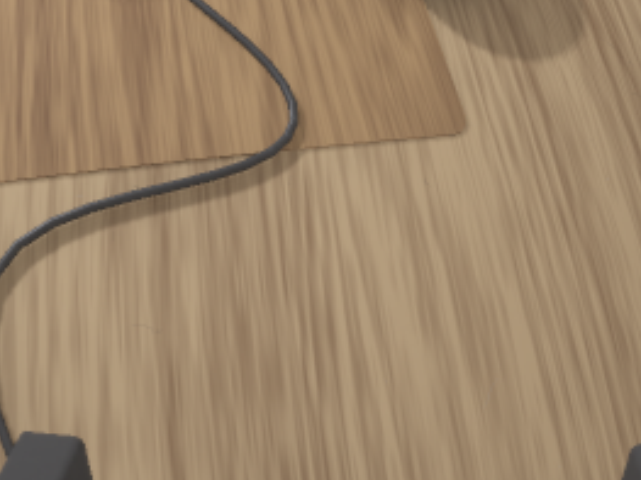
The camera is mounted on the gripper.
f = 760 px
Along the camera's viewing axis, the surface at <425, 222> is 36.4 cm out.
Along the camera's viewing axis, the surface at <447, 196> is 37.2 cm out.
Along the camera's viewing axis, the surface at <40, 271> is 32.2 cm out.
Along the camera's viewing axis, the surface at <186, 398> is 31.0 cm out.
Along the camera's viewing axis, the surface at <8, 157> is 34.1 cm out.
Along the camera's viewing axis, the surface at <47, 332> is 31.2 cm out.
